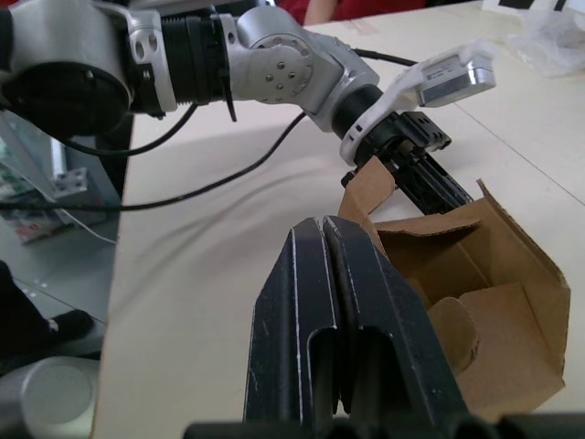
**Question:** Depth of the point at (502, 298) from the viewer in mm? No need to be exact.
**Answer:** The depth at the point at (502, 298) is 167 millimetres.

**Question:** Kindly provide the distance between the point at (277, 222) and the point at (45, 326). Use mm. No need to be exact.
**Answer:** Going straight from the point at (277, 222) to the point at (45, 326) covers 845 millimetres.

**Question:** Let me know the depth of the point at (195, 75). Use mm. No need to be exact.
**Answer:** The depth at the point at (195, 75) is 236 millimetres.

